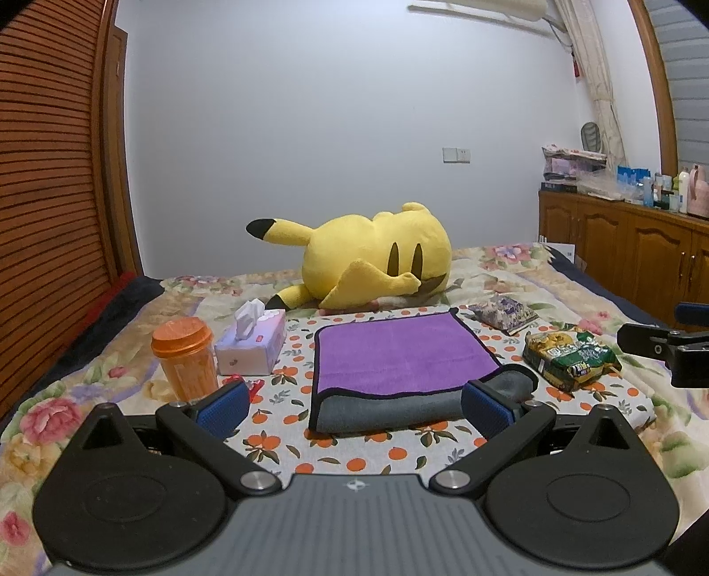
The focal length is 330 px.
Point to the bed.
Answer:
(66,390)

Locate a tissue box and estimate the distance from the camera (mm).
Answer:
(252, 350), 501 mm

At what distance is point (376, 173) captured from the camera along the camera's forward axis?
1.754 m

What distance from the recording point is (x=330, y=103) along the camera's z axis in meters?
1.585

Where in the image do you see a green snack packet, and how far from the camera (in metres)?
(569, 359), 0.418 metres

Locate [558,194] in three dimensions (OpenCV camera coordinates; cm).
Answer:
(121.2, -68.0, 164.0)

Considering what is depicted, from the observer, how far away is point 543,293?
2.655 ft

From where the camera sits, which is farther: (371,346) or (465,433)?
(371,346)

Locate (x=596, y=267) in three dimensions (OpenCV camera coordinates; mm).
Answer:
(1273, -209, 1417)

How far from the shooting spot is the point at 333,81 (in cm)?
153.8

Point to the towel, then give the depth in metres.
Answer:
(399, 354), 0.552 metres

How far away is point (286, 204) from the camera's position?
1772 mm

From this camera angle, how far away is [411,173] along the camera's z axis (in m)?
1.765

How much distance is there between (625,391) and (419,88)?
185.4 cm

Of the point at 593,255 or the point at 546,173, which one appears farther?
the point at 546,173

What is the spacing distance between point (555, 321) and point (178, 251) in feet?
6.433

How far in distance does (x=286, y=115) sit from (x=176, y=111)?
2.258 ft

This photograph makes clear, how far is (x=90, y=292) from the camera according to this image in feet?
2.277

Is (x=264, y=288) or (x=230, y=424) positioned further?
(x=264, y=288)

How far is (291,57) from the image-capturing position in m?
1.455

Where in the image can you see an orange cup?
[184,356]

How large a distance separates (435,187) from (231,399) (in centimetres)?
190.4
